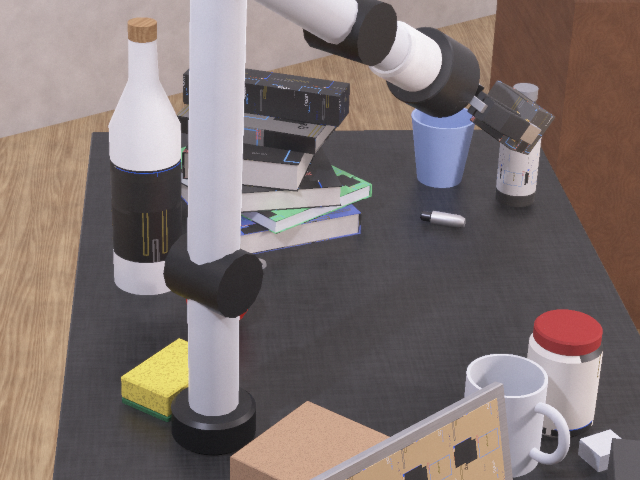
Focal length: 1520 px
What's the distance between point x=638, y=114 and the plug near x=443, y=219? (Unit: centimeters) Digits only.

119

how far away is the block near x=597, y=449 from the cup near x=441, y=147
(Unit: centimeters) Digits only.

59

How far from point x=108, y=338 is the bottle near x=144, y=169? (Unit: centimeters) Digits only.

18

